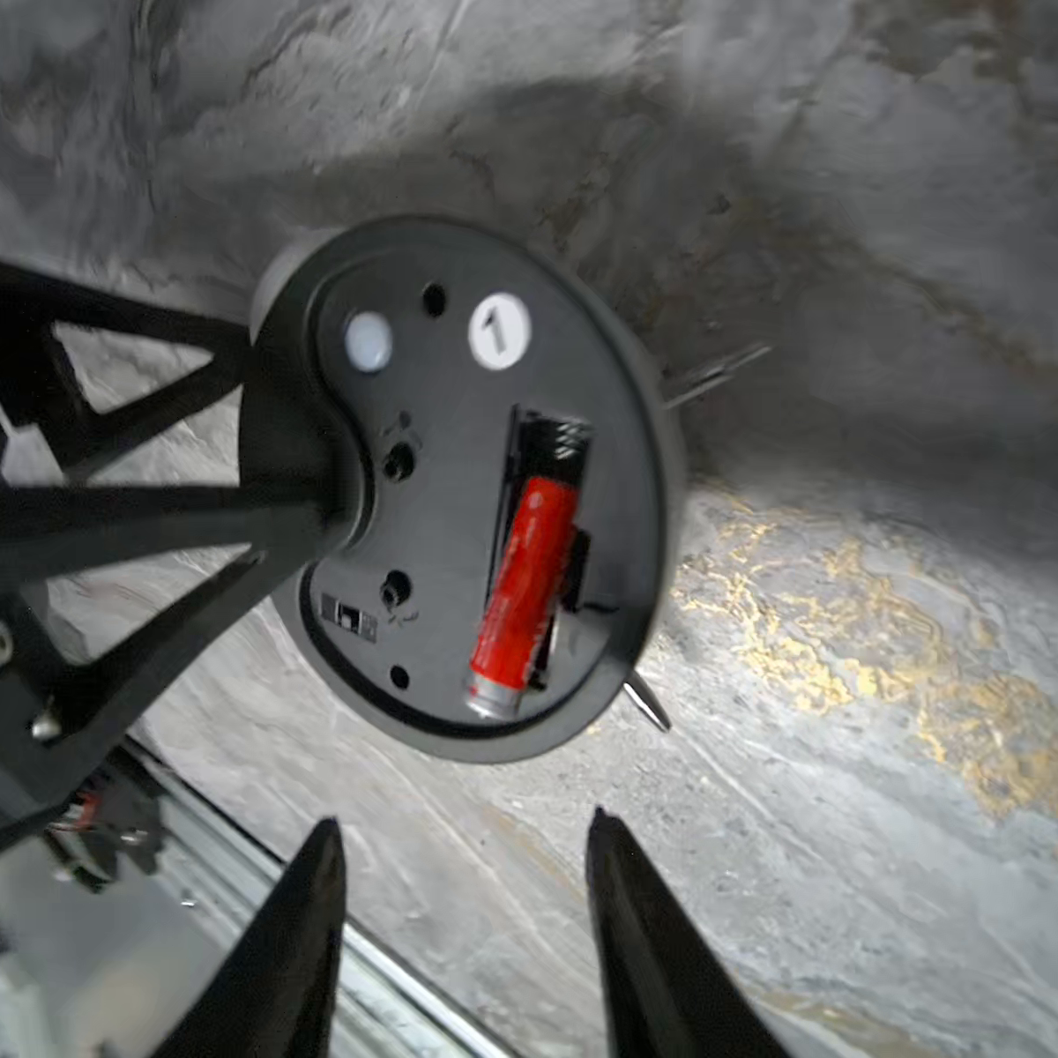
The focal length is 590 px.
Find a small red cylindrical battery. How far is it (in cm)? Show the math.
Location: (542, 526)
Edge pixels: (487, 716), (559, 481)
Span in pixels = √((559 - 487)² + (716 - 481)²) = 246 px
Actual span ≈ 4.8 cm
Depth = focal length · actual span / span in pixels = 590 · 4.8 / 246 = 11.5 cm
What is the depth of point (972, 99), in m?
0.110
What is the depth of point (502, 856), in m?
0.223
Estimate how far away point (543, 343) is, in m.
0.113
